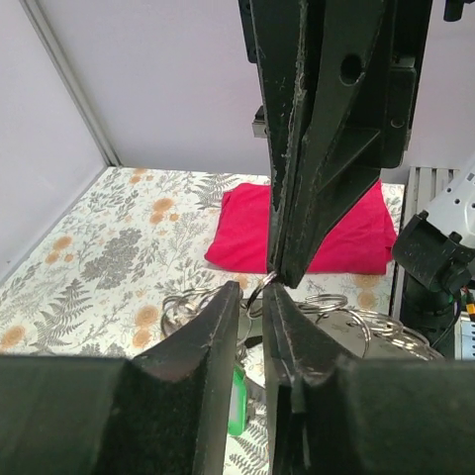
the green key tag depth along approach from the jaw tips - 2.5 inches
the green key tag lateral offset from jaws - 0.7 inches to the left
